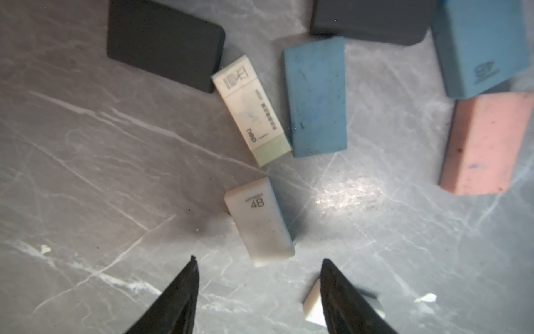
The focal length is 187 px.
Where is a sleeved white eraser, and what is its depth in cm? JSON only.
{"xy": [250, 110], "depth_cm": 8.0}
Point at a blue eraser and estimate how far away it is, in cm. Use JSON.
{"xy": [316, 97], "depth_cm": 8.0}
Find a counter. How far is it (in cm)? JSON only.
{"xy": [86, 173], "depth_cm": 10.4}
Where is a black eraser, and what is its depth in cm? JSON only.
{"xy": [165, 43], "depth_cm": 7.6}
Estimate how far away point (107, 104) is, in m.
0.09
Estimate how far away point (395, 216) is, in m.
0.11
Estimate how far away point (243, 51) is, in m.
0.09
